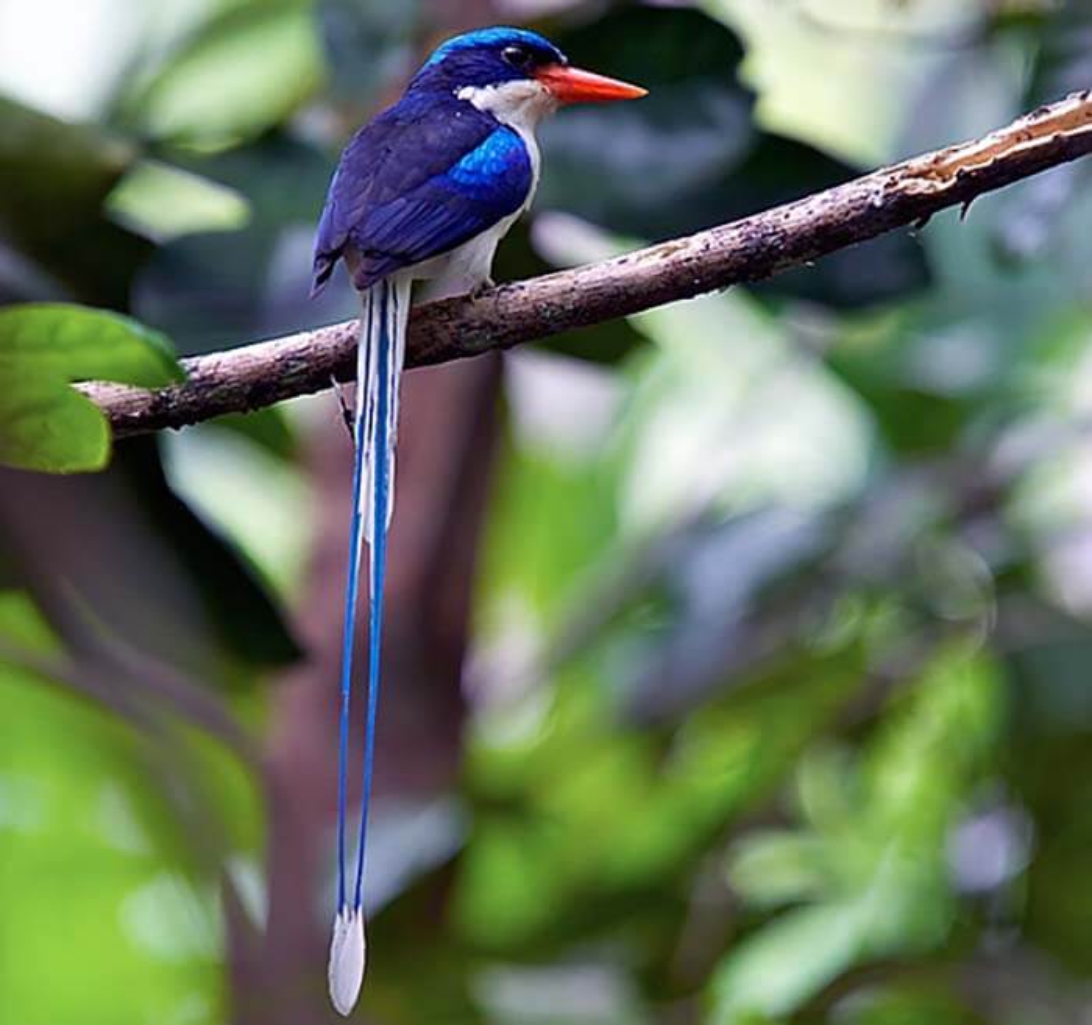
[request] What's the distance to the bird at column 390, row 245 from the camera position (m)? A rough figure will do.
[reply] Around 1.08 m.
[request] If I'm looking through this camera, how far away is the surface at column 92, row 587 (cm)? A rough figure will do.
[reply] 131 cm.
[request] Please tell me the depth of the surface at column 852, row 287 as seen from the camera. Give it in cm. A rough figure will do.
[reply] 132 cm from the camera.
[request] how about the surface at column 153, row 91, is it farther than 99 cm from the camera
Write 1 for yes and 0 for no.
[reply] 1
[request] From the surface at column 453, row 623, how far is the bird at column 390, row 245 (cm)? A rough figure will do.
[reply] About 48 cm.
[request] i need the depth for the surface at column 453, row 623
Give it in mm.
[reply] Approximately 1541 mm.
